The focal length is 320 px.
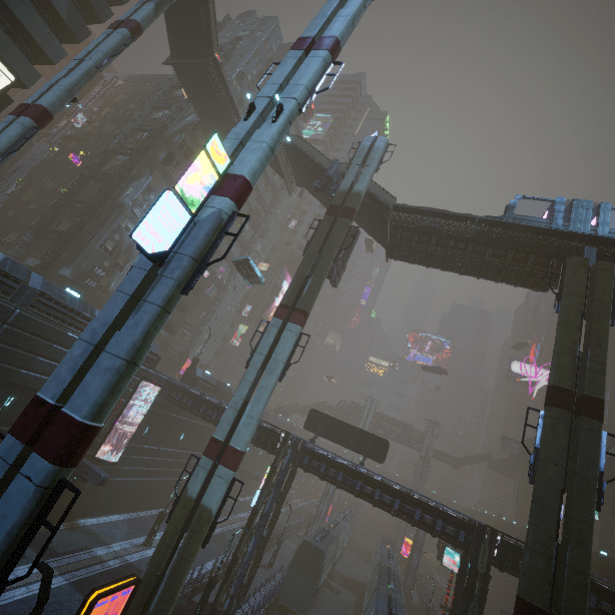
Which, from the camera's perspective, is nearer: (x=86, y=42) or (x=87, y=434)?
(x=87, y=434)

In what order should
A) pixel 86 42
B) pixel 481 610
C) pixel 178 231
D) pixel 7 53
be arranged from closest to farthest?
pixel 178 231 < pixel 481 610 < pixel 7 53 < pixel 86 42

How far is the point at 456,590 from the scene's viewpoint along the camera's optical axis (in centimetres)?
2047

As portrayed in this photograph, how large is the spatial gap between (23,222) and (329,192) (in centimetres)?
3493

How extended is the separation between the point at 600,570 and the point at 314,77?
45075 mm

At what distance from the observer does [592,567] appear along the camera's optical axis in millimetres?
29840

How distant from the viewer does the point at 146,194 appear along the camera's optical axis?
3458 cm

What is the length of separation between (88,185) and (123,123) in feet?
35.1

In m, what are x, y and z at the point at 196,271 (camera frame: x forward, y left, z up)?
(10.21, 3.53, 1.14)

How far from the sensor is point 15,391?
60.3 ft

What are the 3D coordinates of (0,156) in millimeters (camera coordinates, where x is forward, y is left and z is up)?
(16899, 16113, 7916)

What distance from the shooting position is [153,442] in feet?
98.2

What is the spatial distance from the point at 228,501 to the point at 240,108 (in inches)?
2223

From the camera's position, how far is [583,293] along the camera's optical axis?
56.7 ft

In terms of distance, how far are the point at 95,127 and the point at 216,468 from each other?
1813 inches

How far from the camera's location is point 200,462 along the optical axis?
17.7m

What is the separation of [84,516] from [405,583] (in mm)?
39810

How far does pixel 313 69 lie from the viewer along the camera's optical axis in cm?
1373

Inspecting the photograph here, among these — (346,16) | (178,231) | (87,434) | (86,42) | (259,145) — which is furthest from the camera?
(86,42)

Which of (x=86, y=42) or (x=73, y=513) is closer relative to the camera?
(x=73, y=513)

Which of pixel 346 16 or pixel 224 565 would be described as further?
pixel 224 565

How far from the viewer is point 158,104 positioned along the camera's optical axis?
3875cm

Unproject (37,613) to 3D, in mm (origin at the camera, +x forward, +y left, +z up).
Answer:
(9235, 7809, -8841)
